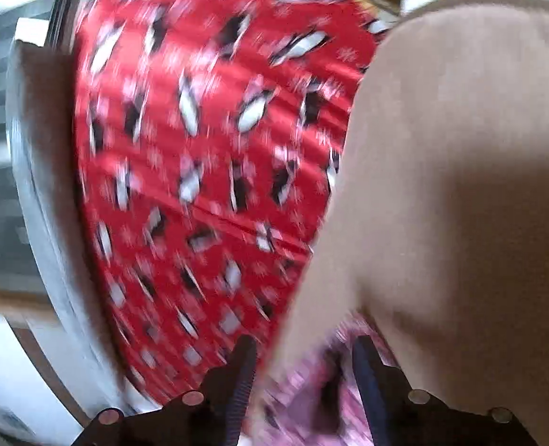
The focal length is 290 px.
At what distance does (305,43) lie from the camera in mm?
232

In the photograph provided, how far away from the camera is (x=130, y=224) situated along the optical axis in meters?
0.309

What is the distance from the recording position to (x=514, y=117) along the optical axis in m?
0.077

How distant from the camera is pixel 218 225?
0.320m

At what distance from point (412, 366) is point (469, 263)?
0.064 metres

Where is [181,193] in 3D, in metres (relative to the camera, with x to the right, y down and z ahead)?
(-0.098, -0.033, 0.297)

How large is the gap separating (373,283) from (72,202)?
0.325 metres

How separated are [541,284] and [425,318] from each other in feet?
0.219

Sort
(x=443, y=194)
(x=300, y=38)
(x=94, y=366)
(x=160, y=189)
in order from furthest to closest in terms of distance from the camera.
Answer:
(x=94, y=366), (x=160, y=189), (x=300, y=38), (x=443, y=194)

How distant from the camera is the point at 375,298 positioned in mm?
171

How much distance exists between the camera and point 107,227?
0.308 metres

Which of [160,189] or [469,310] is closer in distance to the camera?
[469,310]

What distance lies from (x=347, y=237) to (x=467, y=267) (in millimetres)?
119

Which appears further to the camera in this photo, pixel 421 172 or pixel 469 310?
pixel 421 172

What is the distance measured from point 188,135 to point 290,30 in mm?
139

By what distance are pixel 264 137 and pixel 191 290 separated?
21.5 centimetres

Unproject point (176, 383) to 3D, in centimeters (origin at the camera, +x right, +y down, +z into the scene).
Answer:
(-19.7, 30.1, 48.0)

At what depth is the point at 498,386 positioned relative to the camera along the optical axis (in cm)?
7.3

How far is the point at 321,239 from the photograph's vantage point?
0.887 ft

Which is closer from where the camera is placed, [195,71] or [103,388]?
[195,71]

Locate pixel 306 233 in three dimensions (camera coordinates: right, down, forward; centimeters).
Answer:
(3.7, 1.2, 33.6)

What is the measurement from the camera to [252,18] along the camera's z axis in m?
0.216

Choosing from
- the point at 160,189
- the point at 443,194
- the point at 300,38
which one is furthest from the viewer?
the point at 160,189
